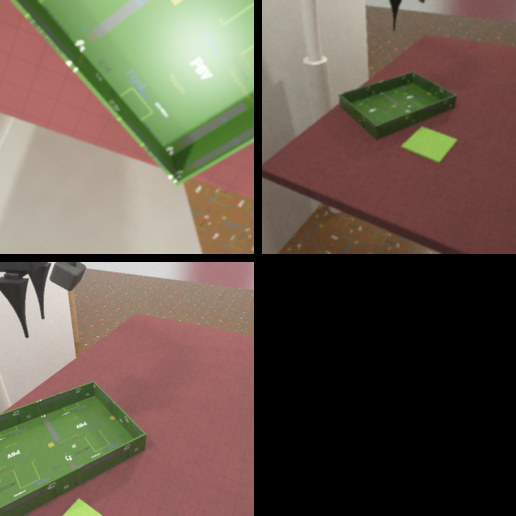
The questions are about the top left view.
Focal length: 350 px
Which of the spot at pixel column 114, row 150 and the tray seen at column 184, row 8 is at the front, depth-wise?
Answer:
That's the tray seen at column 184, row 8.
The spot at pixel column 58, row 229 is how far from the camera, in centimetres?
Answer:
I'd estimate 68.9 cm.
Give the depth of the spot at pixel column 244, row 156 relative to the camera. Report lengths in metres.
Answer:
0.357 m.
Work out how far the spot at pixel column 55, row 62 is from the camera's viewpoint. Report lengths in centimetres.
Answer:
Maybe 29.7 cm.
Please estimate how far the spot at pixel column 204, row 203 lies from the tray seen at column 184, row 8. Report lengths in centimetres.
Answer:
Around 133.3 cm, point to point.
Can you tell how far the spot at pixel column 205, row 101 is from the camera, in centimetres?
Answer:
31.8 cm or so.
